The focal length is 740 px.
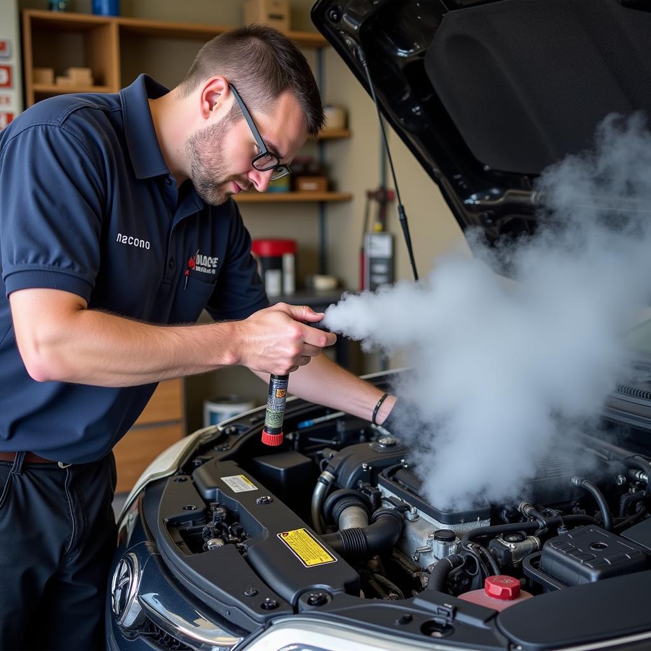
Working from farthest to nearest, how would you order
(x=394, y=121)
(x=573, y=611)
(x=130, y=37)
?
1. (x=130, y=37)
2. (x=394, y=121)
3. (x=573, y=611)

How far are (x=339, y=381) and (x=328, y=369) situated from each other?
0.04 meters

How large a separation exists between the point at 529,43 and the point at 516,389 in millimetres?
701

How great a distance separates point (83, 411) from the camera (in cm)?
147

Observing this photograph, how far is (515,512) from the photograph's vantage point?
1.43m

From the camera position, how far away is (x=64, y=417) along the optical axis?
1471 mm

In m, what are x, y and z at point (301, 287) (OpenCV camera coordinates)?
(-0.16, -0.25, 4.85)

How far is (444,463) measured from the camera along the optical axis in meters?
1.51

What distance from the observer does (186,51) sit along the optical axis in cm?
442

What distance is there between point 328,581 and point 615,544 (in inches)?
18.2

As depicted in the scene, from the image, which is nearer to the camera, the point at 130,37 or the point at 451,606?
the point at 451,606

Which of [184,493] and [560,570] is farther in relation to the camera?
[184,493]

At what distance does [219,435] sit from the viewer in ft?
6.15

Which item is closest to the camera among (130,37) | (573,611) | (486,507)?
(573,611)

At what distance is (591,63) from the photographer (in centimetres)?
136

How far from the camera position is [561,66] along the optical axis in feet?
4.65

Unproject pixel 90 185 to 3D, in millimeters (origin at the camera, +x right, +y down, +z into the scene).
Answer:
(-431, -257, 1355)

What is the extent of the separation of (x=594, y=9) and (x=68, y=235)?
967 millimetres

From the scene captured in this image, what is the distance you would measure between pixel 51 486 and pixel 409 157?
9.42ft

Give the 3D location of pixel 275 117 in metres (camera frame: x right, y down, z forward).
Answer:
(-0.10, -0.41, 1.47)

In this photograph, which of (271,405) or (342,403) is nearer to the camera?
(271,405)

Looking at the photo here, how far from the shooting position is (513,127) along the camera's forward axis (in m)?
1.71

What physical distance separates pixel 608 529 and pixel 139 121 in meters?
1.23
